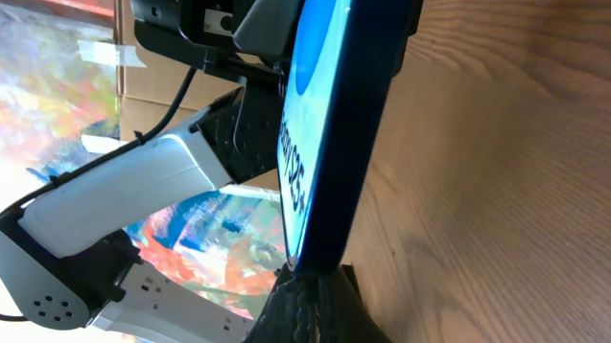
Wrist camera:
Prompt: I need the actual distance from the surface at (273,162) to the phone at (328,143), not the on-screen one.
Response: Looks like 18.6 cm.

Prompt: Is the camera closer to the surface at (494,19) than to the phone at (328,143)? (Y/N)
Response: N

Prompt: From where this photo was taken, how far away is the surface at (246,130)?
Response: The camera is 21.5 cm from the surface at (246,130).

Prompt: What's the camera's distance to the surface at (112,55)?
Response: Looks like 75.5 cm.

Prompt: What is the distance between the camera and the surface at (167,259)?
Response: It's about 106.6 cm away.

